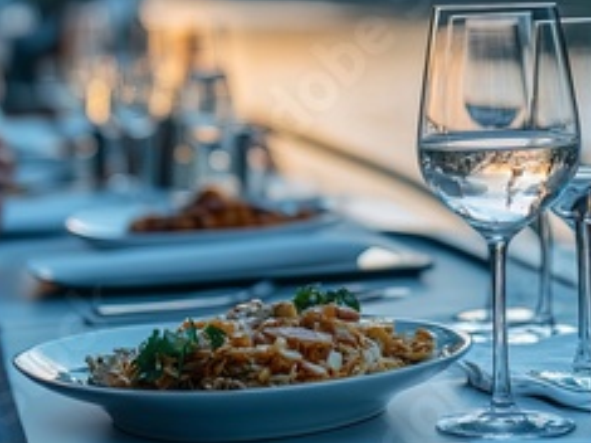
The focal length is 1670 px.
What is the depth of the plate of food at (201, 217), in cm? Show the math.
Edge pixels: (65, 226), (320, 207)
Real size ≈ 28.5 cm
Size in pixels = √((320 - 65)² + (226 - 207)²) = 256 px
Distance = focal length · real size / size in pixels = 1670 · 28.5 / 256 = 185.9 cm
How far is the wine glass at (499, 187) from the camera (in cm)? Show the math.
Edge pixels: (496, 4), (496, 437)
Real size ≈ 27.7 cm
Size in pixels = 437 - 4 = 433 px
Distance = focal length · real size / size in pixels = 1670 · 27.7 / 433 = 106.8 cm
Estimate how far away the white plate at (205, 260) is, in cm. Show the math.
Edge pixels: (29, 272), (414, 249)
Real size ≈ 38.0 cm
Size in pixels = √((414 - 29)² + (272 - 249)²) = 386 px
Distance = focal length · real size / size in pixels = 1670 · 38.0 / 386 = 164.4 cm
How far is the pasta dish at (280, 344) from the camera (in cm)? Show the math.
Edge pixels: (89, 382), (432, 333)
Real size ≈ 21.9 cm
Size in pixels = √((432 - 89)² + (382 - 333)²) = 346 px
Distance = focal length · real size / size in pixels = 1670 · 21.9 / 346 = 105.7 cm
